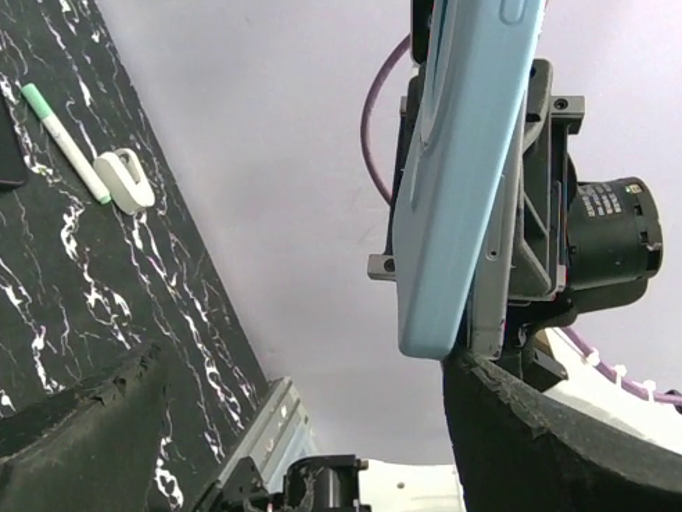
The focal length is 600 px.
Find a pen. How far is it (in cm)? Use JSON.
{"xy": [68, 147], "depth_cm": 54.8}
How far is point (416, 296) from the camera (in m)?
0.13
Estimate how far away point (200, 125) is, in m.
0.76
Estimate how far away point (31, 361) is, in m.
0.43
